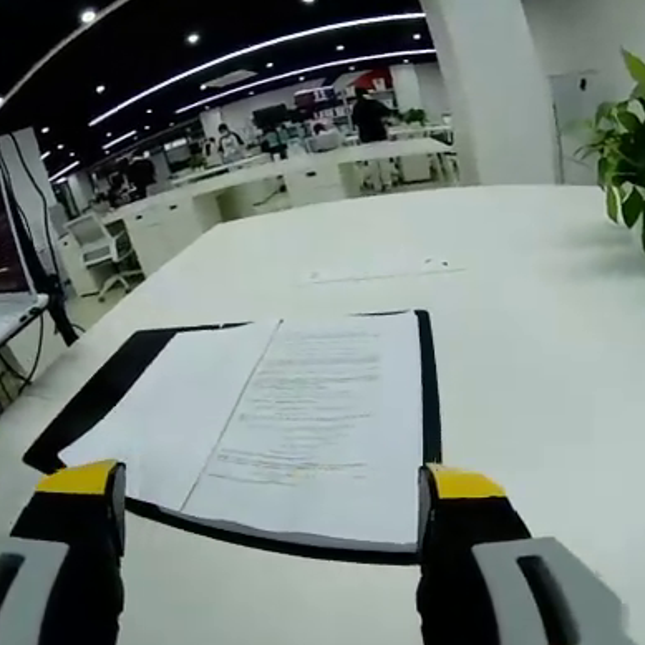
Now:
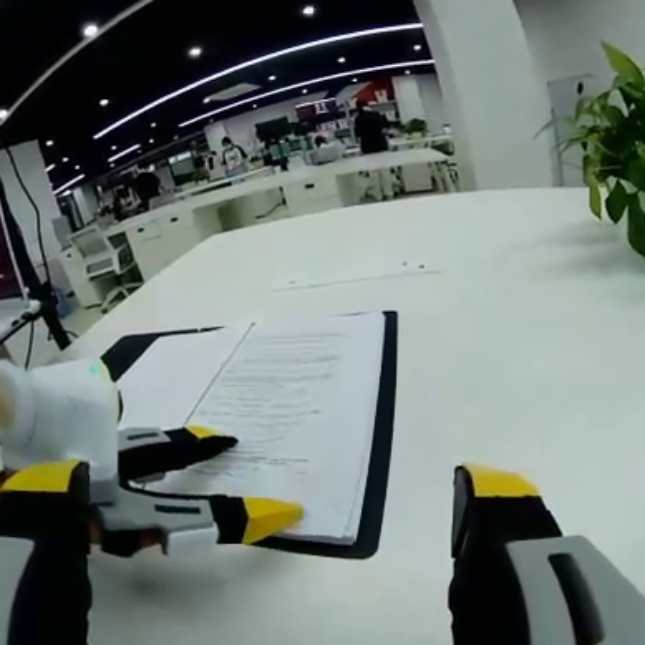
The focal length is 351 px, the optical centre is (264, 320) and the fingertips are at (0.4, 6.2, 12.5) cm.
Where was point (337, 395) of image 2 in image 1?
[383, 398]
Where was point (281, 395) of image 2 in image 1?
[324, 397]
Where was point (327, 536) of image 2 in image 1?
[387, 543]
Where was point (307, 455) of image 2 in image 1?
[362, 459]
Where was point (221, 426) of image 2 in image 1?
[263, 431]
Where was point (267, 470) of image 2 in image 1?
[321, 476]
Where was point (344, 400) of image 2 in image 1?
[391, 403]
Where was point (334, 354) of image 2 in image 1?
[373, 355]
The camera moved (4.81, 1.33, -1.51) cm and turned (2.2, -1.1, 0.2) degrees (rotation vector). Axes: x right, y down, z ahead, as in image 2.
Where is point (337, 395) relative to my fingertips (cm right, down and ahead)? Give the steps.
In image 1: (383, 398)
Lens distortion: too large to triangulate
Depth by eye ≈ 31.5 cm
Right of the camera ≈ 6.8 cm
Down from the camera ≈ 7.0 cm
Offset = (right, down, depth) - fingertips = (6.8, 7.0, 31.5) - (0.4, 6.2, 12.5) = (6.4, 0.8, 19.0) cm
Between the fingers? no
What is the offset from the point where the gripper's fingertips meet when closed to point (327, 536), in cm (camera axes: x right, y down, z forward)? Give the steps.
In image 1: (387, 543)
Lens distortion: too large to triangulate
Depth by eye ≈ 19.6 cm
Right of the camera ≈ 4.1 cm
Down from the camera ≈ 14.2 cm
Offset = (right, down, depth) - fingertips = (4.1, 14.2, 19.6) - (0.4, 6.2, 12.5) = (3.7, 8.0, 7.1) cm
Between the fingers? no
